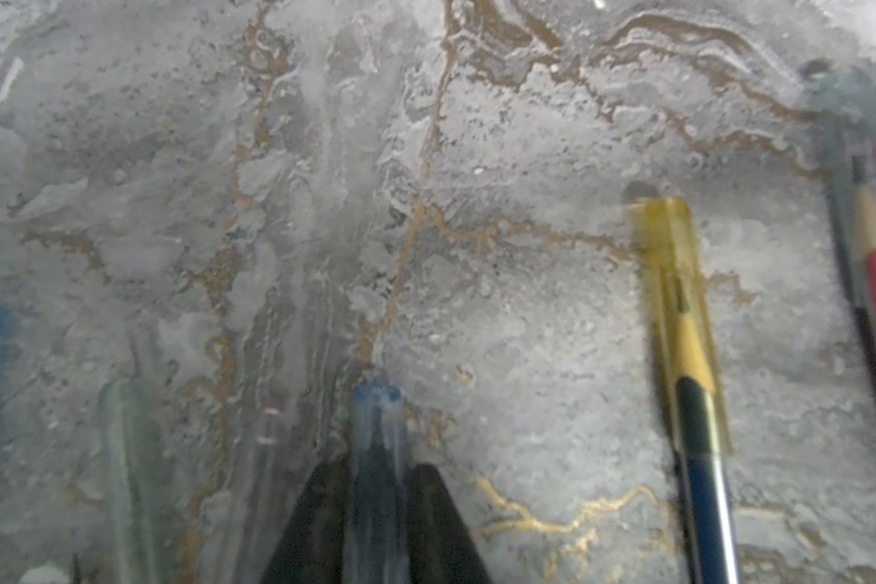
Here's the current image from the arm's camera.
Q: Along the approach axis, how far is the blue cap near (374, 413) ahead of the jaws?
A: 8 mm.
Q: the move, not forward, that aims the claw at the blue cap near (374, 413)?
A: Left 1 mm, then up 13 mm.
